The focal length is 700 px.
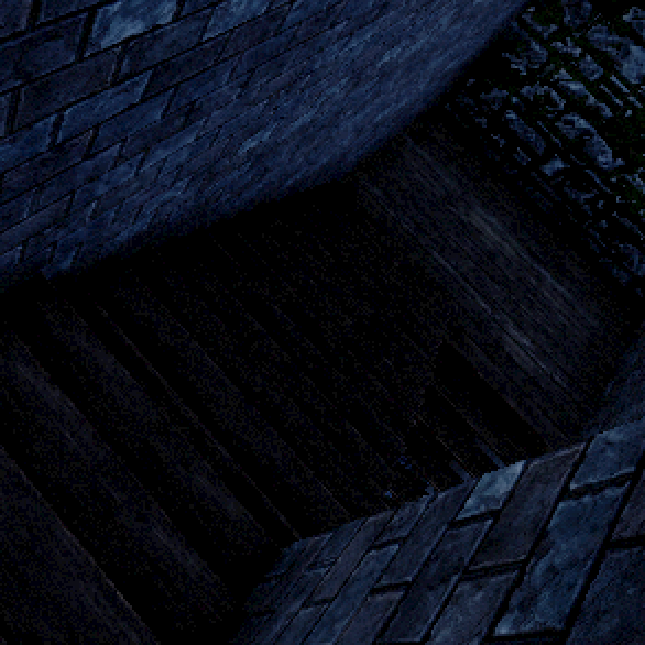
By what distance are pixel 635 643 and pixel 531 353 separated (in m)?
8.14

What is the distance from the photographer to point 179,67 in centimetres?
223

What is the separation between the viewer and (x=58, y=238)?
268 cm

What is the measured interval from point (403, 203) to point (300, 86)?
555cm

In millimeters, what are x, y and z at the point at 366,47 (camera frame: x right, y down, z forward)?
(240, -1626, 4068)

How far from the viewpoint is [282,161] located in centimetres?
498

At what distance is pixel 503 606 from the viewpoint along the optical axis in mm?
1425

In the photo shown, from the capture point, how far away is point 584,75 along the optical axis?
352 inches

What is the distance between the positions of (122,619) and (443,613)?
41.9 inches

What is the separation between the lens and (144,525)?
247 centimetres

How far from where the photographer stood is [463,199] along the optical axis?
969cm

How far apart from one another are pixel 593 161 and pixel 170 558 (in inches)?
338

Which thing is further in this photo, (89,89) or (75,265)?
(75,265)

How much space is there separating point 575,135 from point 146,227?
7.41 metres

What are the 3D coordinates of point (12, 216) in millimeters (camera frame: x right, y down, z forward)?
(-1026, -349, 2163)

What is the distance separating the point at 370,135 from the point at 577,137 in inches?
131

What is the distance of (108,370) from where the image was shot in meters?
2.81

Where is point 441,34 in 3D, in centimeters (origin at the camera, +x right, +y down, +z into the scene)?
(93, -235, 569)

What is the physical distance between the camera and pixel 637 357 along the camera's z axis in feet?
30.9
